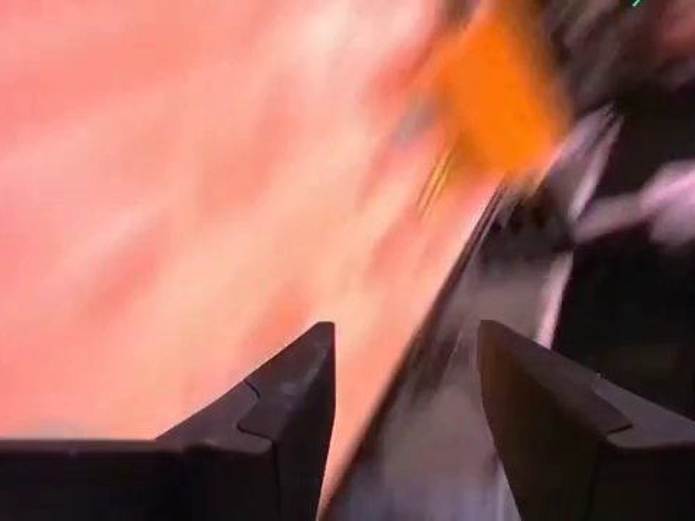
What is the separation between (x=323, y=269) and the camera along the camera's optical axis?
0.40 metres

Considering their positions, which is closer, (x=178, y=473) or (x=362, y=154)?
(x=178, y=473)

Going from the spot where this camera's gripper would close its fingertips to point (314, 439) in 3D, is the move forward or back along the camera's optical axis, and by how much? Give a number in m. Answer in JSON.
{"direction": "back", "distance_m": 0.029}

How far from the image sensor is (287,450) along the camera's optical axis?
63 millimetres

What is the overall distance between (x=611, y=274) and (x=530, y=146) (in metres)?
0.26

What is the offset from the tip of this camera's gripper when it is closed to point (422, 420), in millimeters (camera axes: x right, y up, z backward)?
(60, -140, -356)

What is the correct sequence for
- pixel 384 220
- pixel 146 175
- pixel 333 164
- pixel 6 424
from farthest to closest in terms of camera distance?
pixel 384 220
pixel 333 164
pixel 146 175
pixel 6 424

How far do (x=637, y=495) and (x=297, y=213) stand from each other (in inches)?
13.84

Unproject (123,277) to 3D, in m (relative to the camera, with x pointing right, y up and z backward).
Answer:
(-0.133, -0.010, -0.283)

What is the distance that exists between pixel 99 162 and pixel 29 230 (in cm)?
5.6

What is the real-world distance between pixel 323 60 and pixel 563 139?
0.41 metres

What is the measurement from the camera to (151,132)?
1.013 ft

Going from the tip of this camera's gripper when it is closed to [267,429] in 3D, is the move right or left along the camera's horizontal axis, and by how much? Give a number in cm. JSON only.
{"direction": "left", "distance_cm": 2.5}

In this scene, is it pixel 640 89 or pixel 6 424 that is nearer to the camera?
pixel 6 424

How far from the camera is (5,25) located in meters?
0.26

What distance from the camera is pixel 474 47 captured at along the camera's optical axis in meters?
0.60

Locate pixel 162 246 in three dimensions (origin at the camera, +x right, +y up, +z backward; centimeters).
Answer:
(-11.7, 0.9, -30.3)

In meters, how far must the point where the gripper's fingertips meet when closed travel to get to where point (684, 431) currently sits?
0.06

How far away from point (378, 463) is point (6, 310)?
304mm

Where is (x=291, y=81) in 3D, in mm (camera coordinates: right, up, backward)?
(-47, 153, -405)

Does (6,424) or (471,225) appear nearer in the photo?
(6,424)

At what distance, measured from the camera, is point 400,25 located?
0.54 meters

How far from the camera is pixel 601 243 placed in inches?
29.74

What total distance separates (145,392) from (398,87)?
40.3cm

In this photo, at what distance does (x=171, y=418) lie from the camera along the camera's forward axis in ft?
0.95

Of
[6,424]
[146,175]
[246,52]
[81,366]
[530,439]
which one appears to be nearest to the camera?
[530,439]

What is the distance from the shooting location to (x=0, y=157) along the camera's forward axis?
249mm
